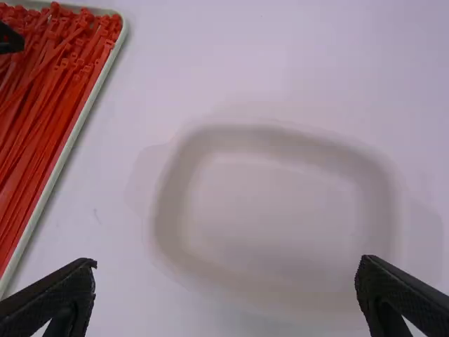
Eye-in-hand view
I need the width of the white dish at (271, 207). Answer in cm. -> The white dish at (271, 207): about 18.3 centimetres.
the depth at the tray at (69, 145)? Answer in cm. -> Estimated at 28.9 centimetres.
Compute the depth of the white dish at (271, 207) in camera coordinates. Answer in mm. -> The camera is 248 millimetres from the white dish at (271, 207).
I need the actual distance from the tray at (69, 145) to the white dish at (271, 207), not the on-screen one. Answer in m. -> My estimate is 0.219 metres.
